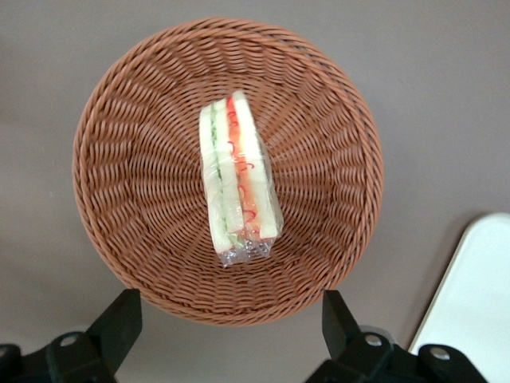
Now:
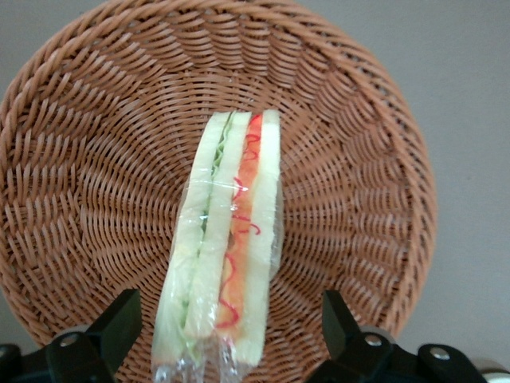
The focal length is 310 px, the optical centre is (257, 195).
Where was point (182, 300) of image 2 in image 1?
[221, 216]
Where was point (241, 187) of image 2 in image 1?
[234, 145]
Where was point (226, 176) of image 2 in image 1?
[223, 142]
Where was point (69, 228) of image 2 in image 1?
[139, 225]
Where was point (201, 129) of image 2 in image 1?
[197, 123]
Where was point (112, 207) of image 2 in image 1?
[161, 200]
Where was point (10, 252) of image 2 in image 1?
[111, 248]
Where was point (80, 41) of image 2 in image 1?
[104, 97]
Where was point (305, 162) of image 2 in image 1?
[275, 117]
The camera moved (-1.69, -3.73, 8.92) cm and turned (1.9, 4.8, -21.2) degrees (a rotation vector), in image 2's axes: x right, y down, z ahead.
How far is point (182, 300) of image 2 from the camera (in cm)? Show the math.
Match in image 1: (221, 216)
Lens distortion: small
With the camera's turn undone = (221, 216) rotated by (-1.9, -4.8, 21.2) degrees = (188, 207)
Disparity in y = 207 - 300 = -93 px
Pixels from centre = 207 - 195 = 12 px
Depth = (focal length × move down - pixels from centre × move ahead) / disparity = (310 × (-3.73) - 12 × 8.92) / (-93) = (-1156.3 - 107.04) / (-93) = -1263.34 / (-93) = 13.6 cm
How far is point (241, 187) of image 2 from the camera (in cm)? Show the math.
Match in image 1: (234, 145)
Lens distortion: small
With the camera's turn undone = (234, 145) rotated by (-1.9, -4.8, 21.2) degrees = (226, 145)
Disparity in y = 145 - 187 = -42 px
Pixels from centre = 145 - 195 = -50 px
Depth = (focal length × move down - pixels from centre × move ahead) / disparity = (310 × (-3.73) - (-50) × 8.92) / (-42) = (-1156.3 - (-446)) / (-42) = -710.3 / (-42) = 16.9 cm
